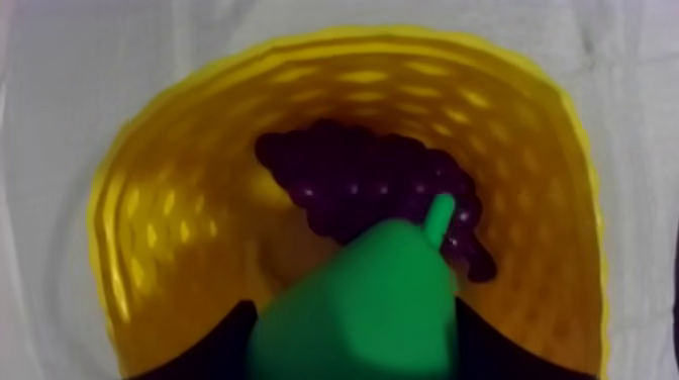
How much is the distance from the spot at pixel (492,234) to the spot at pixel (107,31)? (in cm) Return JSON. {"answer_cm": 30.4}
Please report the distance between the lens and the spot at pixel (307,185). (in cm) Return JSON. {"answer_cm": 16.8}
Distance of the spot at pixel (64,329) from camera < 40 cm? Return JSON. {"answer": true}
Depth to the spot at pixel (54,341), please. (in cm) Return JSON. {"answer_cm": 28.3}
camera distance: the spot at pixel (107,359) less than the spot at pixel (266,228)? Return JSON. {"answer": false}
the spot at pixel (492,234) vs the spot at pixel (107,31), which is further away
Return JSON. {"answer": "spot at pixel (107,31)"}
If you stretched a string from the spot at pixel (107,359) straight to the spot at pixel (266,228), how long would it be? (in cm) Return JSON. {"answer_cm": 22.0}
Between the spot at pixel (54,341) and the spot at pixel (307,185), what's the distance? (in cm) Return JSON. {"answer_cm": 32.1}
